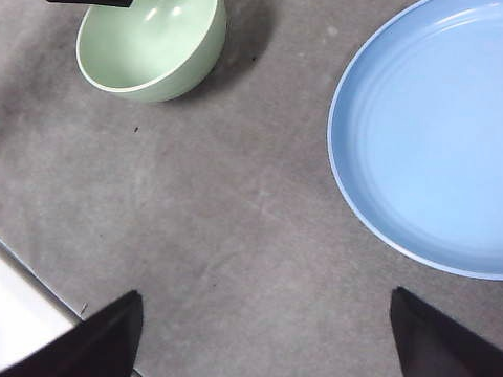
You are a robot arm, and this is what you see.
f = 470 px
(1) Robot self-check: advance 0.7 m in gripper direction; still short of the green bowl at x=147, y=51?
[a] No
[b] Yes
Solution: [a]
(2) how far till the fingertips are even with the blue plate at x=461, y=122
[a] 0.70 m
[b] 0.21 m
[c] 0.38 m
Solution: [b]
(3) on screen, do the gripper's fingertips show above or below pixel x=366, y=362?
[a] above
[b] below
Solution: [a]
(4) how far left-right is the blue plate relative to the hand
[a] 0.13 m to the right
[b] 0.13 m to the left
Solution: [a]
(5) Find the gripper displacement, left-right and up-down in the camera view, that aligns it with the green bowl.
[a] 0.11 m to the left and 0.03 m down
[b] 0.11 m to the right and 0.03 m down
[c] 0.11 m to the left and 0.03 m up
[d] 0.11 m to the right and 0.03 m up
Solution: [c]
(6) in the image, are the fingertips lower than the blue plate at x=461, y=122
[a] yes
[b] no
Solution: [a]
